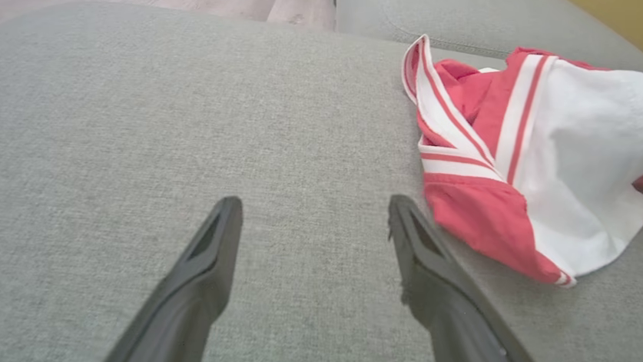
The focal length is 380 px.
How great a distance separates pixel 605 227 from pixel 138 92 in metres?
0.311

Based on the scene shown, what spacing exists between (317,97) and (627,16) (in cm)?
92.0

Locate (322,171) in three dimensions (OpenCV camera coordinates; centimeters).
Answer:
(0.1, -0.5, 22.4)

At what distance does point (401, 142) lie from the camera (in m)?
0.255

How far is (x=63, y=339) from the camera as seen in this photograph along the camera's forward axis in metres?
0.142

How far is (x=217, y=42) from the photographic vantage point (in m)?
0.343

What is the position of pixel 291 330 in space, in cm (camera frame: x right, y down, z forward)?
(-1.3, 6.3, 15.8)

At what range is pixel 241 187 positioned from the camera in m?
0.206

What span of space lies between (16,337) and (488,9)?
0.769 m

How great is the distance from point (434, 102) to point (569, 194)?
96 millimetres

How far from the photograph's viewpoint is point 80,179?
194 millimetres

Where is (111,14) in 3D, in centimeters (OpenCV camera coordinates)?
(-21.6, -17.1, 37.4)

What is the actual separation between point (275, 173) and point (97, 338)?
0.383 ft

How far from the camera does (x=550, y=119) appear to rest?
0.215 meters

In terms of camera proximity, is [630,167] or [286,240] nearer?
[286,240]

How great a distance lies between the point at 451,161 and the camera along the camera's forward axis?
20.6 centimetres

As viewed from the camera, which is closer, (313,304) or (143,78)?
(313,304)

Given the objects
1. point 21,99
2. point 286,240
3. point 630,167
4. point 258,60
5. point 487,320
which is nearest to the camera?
point 487,320

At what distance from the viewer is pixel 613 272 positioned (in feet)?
0.667

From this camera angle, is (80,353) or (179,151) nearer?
(80,353)

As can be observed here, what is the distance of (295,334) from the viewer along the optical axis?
157 mm

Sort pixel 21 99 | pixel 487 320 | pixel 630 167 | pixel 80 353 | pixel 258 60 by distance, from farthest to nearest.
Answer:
pixel 258 60, pixel 21 99, pixel 630 167, pixel 80 353, pixel 487 320

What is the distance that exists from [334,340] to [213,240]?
0.309 ft
